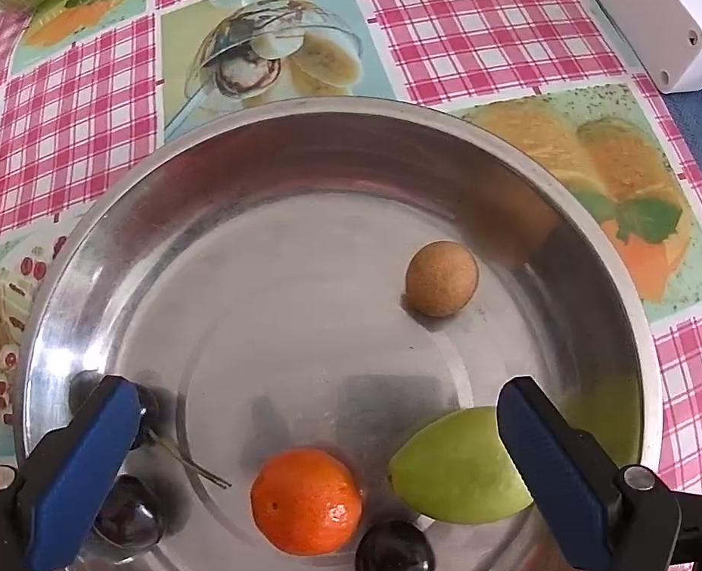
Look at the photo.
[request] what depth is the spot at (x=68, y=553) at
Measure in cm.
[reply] Estimated at 6.5 cm.
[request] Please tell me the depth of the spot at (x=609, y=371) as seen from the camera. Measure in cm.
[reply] I'd say 14.2 cm.
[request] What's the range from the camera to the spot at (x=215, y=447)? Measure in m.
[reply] I'd say 0.169 m.
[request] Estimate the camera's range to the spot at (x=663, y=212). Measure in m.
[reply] Around 0.175 m.
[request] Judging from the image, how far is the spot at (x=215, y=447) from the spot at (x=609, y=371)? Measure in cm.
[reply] Approximately 14.8 cm.
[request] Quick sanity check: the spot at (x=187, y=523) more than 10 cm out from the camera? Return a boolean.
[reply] true
